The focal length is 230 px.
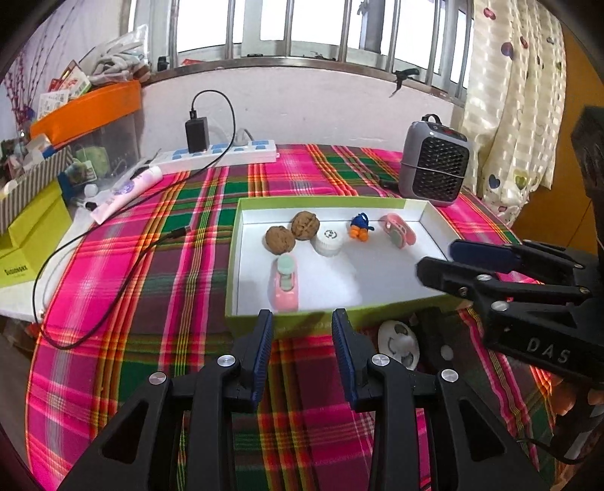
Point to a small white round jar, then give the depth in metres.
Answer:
(328,242), 0.222 metres

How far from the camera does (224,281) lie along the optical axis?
202 mm

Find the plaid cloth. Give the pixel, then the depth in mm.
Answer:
(150, 302), 177 mm

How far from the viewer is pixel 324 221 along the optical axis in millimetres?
273

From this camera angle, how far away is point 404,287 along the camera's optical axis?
0.210 meters

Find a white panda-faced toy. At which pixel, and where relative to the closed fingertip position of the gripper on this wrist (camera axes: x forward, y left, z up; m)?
(398, 342), offset (0.015, -0.068, -0.025)

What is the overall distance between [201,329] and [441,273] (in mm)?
173

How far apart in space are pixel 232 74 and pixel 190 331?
0.545m

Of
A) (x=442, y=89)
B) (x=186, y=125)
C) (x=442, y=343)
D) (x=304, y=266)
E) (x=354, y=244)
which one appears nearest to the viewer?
(x=442, y=343)

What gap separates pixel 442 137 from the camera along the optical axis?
0.840 ft

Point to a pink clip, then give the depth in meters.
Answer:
[398, 230], 0.250 meters

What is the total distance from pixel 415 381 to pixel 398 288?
0.493ft

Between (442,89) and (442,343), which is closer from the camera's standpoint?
(442,343)

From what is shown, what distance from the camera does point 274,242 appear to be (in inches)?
8.51

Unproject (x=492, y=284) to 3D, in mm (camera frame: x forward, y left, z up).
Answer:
(79, -86, -12)

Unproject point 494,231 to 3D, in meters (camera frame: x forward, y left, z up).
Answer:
(0.312, -0.346, 0.046)

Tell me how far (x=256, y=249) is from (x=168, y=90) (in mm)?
504

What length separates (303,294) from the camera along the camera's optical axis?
0.199 meters

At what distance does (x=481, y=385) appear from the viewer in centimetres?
13.3

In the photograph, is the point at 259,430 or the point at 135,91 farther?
the point at 135,91

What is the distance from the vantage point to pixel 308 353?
6.30 inches
